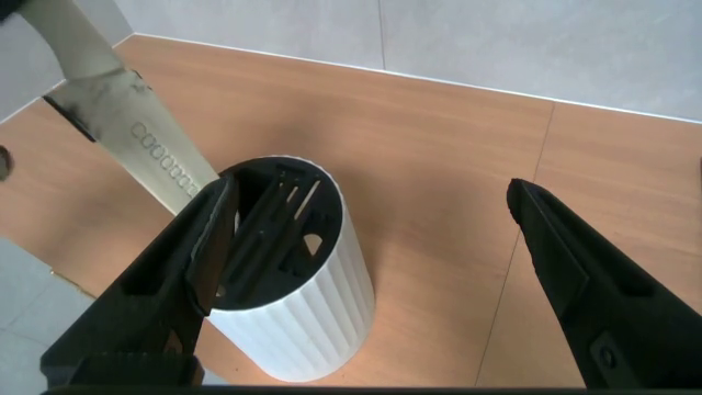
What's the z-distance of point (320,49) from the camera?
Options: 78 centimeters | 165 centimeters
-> 78 centimeters
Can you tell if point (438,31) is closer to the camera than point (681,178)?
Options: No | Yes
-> No
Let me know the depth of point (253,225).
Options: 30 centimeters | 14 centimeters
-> 30 centimeters
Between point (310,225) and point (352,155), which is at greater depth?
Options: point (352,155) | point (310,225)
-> point (352,155)
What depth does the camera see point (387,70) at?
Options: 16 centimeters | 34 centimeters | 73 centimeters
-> 73 centimeters
